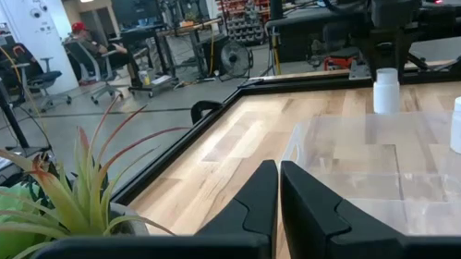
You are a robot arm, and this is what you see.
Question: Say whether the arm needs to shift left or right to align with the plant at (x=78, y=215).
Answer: I'm going with left.

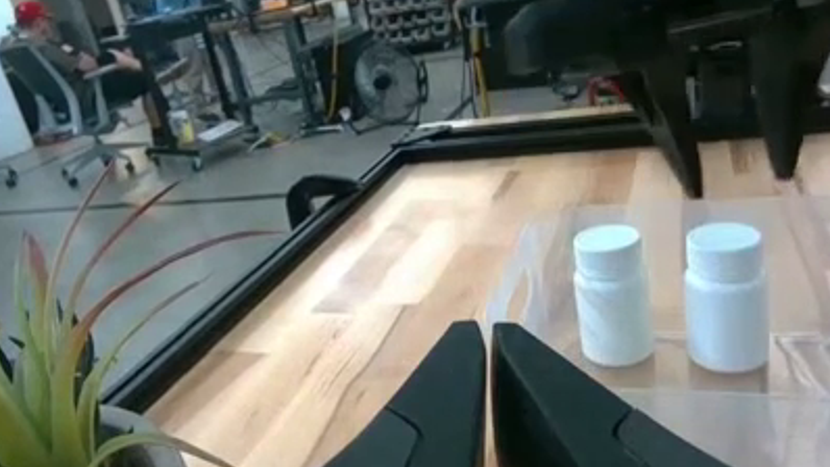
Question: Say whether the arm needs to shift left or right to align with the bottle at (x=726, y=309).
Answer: I'm going with right.

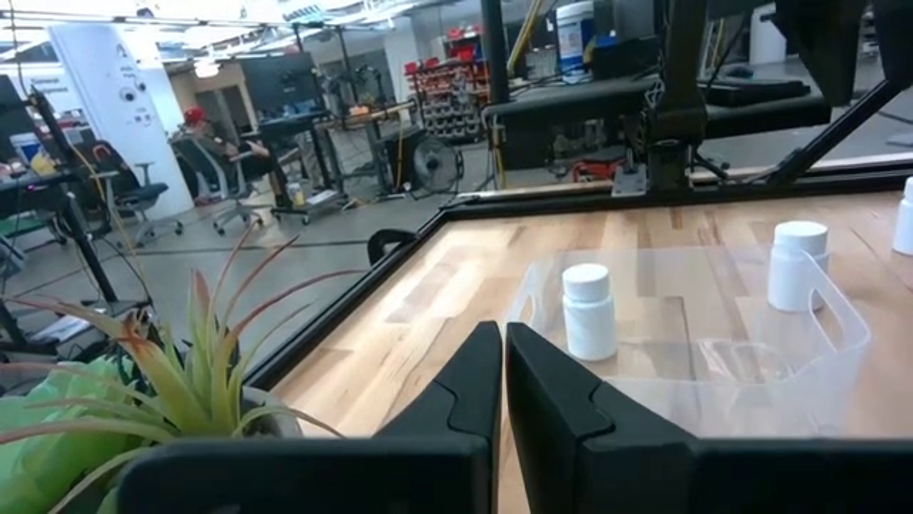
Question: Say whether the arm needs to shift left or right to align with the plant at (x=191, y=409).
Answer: I'm going with left.

